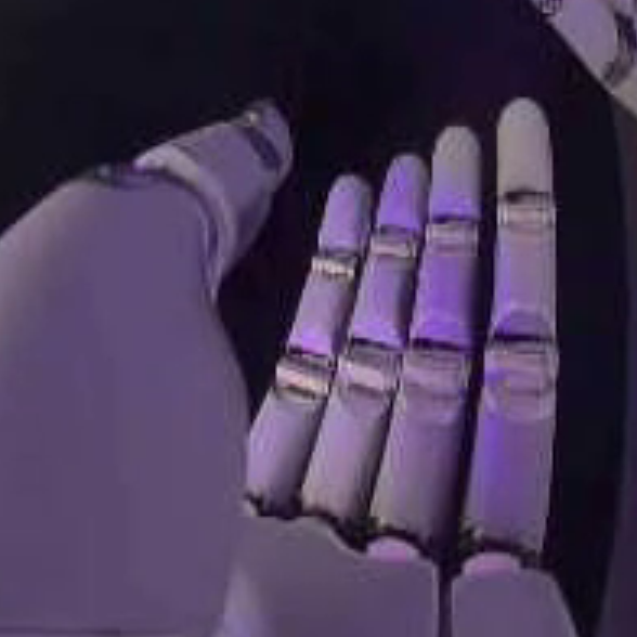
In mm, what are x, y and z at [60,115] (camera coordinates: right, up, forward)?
(-501, 322, 726)

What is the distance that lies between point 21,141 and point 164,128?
1.201 ft

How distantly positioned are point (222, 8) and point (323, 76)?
23.1 cm

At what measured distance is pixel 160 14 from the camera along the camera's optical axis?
0.711m

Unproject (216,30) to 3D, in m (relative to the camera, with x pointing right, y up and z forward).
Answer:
(-0.163, 0.399, 0.681)

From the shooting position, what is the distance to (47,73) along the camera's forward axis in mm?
751

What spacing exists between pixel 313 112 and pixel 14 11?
860mm

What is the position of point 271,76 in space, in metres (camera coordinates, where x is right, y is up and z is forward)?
(-0.065, 0.303, 0.648)

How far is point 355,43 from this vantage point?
62.7cm

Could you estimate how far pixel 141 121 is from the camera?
685 mm

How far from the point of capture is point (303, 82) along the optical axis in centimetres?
63.6

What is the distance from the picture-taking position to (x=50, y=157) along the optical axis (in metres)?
0.714

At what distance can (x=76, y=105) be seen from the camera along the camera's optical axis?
2.366ft

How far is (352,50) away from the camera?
0.626 meters

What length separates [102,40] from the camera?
731 millimetres
